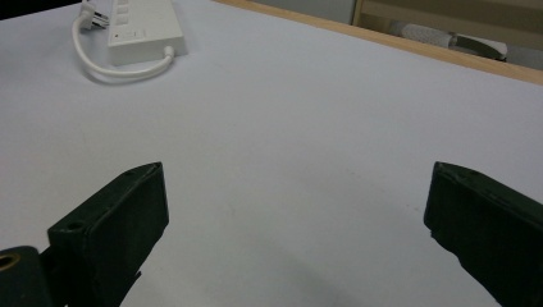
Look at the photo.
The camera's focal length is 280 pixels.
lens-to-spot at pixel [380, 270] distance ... 15.2 cm.
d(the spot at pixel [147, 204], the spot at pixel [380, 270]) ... 12.9 cm.
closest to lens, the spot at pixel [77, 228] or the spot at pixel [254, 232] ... The spot at pixel [77, 228].
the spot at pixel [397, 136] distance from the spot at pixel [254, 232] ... 14.7 cm.
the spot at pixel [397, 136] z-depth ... 23.3 cm.
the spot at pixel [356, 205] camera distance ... 18.3 cm.
